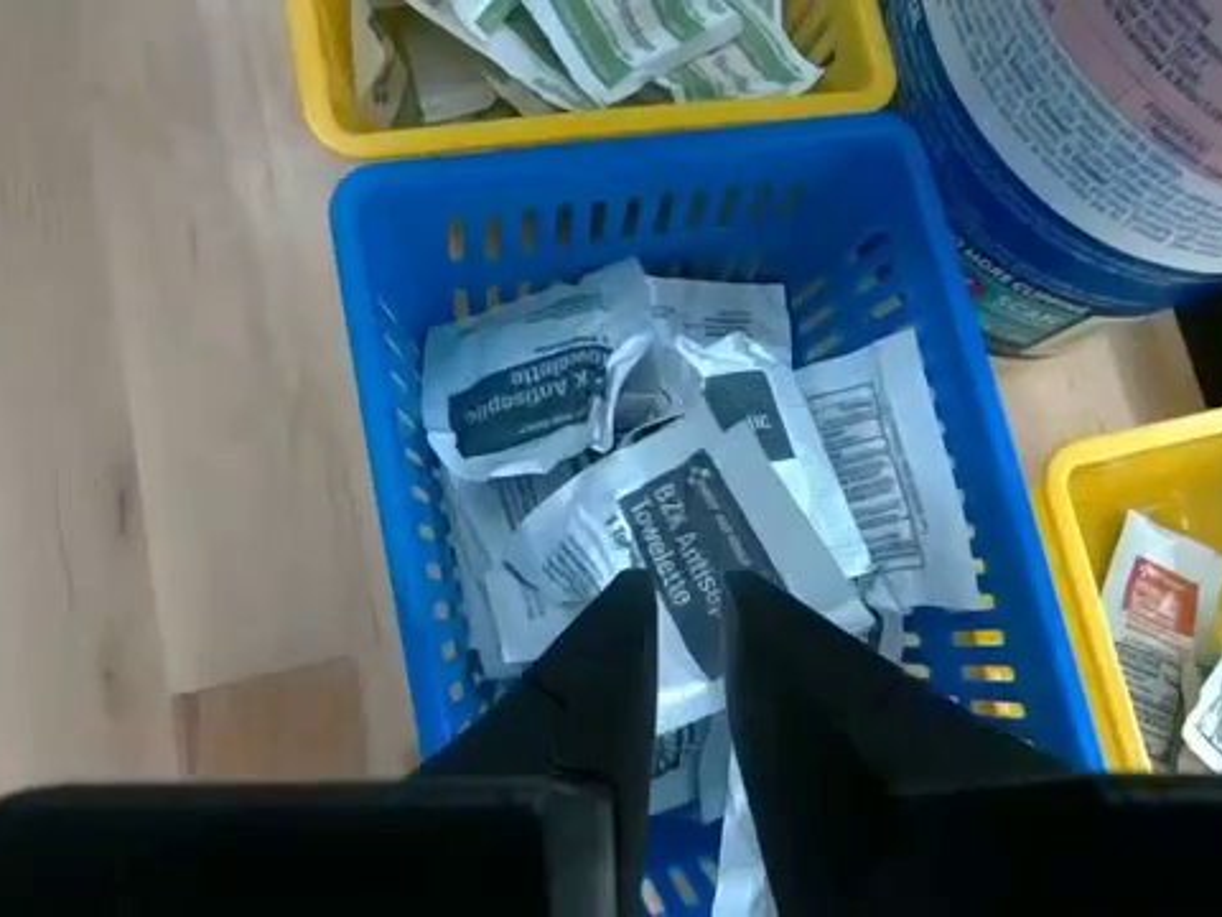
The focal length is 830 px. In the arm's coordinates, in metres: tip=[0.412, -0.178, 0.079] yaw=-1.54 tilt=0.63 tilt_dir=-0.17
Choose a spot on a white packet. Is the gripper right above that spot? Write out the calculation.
White packet: at (711, 520)
Going straight down, the gripper lands at: (611, 630)
Gap right in the image: about 0.010 m
Gap up in the image: about 0.017 m
Image right, in the arm's axes = (cos(yaw), sin(yaw)) = (cos(-1.54), sin(-1.54)) = (0.031, -1.000)
Image up, in the arm's axes = (-sin(yaw), cos(yaw)) = (1.000, 0.031)
Move = gap right * image right + gap up * image up = 0.010 * (0.031, -1.000) + 0.017 * (1.000, 0.031) = (0.017, -0.009) m
New position = tip + move = (0.412, -0.178) + (0.017, -0.009) = (0.429, -0.187) m
Length of the move = sqrt(0.017^2 + (-0.009)^2) = 0.019 m
Lined up (within 0.02 m)? 0.019 < 0.02, so yes
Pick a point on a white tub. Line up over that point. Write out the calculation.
White tub: at (1215, 128)
Going straight down, the gripper lands at: (611, 630)
Gap right in the image: about 0.075 m
Gap up in the image: about 0.069 m
Image right, in the arm's axes = (cos(yaw), sin(yaw)) = (cos(-1.54), sin(-1.54)) = (0.031, -1.000)
Image up, in the arm's axes = (-sin(yaw), cos(yaw)) = (1.000, 0.031)
Move = gap right * image right + gap up * image up = 0.075 * (0.031, -1.000) + 0.069 * (1.000, 0.031) = (0.071, -0.073) m
New position = tip + move = (0.412, -0.178) + (0.071, -0.073) = (0.483, -0.251) m
Length of the move = sqrt(0.071^2 + (-0.073)^2) = 0.102 m
Already lined up (within 0.02 m)? 0.102 >= 0.02, so no
